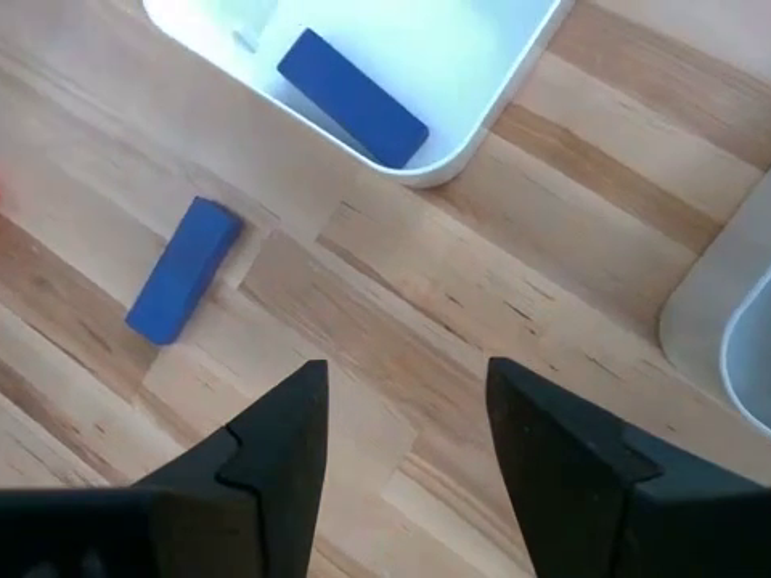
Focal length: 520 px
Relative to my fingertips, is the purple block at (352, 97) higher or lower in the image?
higher
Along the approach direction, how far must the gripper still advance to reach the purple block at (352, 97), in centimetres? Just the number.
16.0
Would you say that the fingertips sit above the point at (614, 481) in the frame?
yes
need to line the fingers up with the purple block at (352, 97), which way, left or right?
left
